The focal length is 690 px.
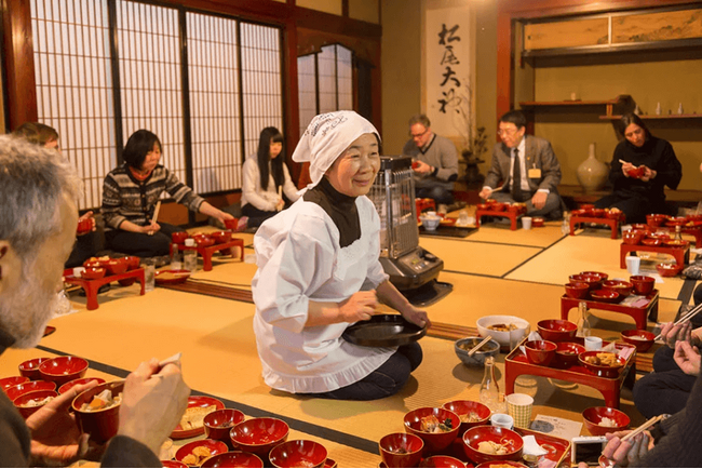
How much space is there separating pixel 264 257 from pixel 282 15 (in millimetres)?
5846

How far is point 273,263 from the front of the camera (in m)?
2.53

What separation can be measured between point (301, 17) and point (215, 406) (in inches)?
256

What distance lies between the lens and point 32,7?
5469mm

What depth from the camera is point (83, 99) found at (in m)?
6.02

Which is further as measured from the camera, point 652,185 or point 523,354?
point 652,185

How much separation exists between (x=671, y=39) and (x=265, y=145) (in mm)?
4648

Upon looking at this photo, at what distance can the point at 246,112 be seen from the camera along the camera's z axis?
25.8 ft

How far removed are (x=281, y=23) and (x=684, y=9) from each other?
4456mm

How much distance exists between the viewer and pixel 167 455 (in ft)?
7.23

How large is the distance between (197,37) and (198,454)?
18.8 feet

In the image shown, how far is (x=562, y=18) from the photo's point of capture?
8.12 m

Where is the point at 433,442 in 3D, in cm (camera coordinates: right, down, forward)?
(25, 64, 210)

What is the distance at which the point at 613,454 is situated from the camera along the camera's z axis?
1714mm

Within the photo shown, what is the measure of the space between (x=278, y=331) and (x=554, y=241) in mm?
3822

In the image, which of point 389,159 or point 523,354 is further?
point 389,159

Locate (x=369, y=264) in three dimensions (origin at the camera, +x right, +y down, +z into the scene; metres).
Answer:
(0.08, 0.13, 2.95)

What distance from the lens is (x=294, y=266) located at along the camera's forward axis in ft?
8.35

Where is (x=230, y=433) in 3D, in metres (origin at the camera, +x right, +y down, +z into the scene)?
(-0.38, 0.64, 2.19)

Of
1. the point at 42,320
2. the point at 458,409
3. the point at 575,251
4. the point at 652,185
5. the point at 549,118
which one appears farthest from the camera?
the point at 549,118

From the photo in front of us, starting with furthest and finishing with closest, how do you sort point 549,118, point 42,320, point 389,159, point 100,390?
point 549,118 > point 389,159 > point 100,390 > point 42,320

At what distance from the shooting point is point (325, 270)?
2.65 meters

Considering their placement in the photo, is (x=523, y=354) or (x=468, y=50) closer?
(x=523, y=354)
